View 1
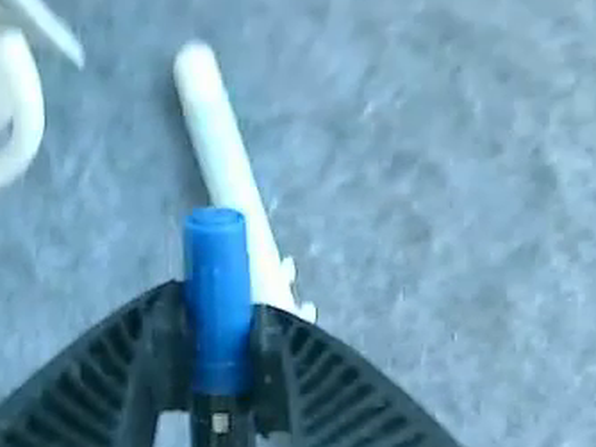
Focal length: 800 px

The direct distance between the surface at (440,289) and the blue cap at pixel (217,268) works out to 10.6 cm.
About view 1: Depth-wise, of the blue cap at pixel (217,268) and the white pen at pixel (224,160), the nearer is the blue cap.
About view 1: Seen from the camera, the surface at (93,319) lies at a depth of 20.4 cm.
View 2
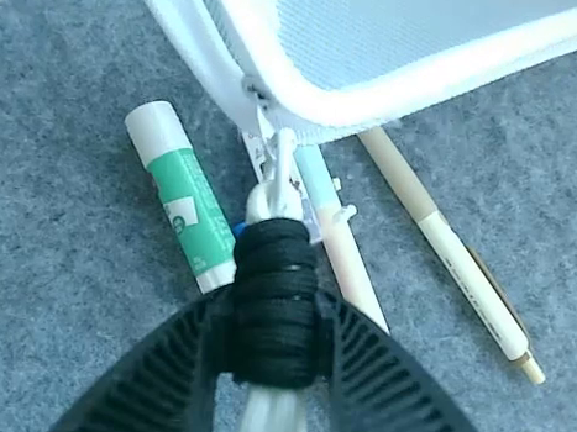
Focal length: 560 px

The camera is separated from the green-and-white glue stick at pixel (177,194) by 20.5 cm.
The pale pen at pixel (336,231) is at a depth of 21.3 cm.
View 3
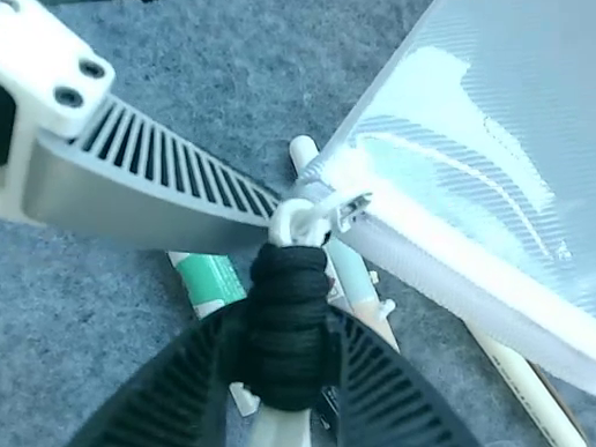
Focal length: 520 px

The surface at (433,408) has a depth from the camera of 8.9 cm.
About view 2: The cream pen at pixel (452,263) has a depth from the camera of 21.6 cm.
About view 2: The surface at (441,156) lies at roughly 23.0 cm from the camera.
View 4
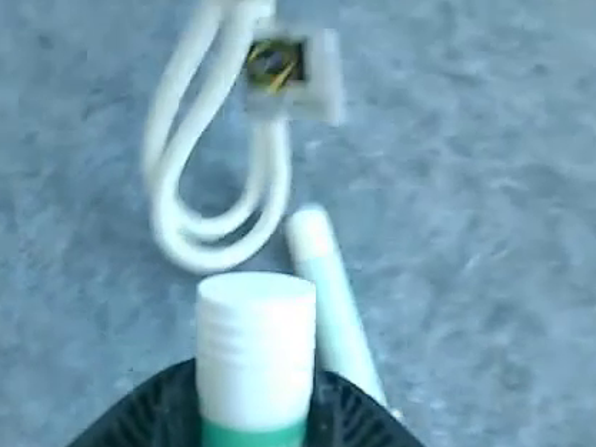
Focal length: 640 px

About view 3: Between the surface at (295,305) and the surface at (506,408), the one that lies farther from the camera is the surface at (506,408).
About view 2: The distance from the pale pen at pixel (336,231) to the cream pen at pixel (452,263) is 4.7 cm.
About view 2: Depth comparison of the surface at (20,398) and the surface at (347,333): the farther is the surface at (20,398).
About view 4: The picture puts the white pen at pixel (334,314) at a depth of 17.6 cm.
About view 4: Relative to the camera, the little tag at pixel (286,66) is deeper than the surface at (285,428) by 3.6 cm.
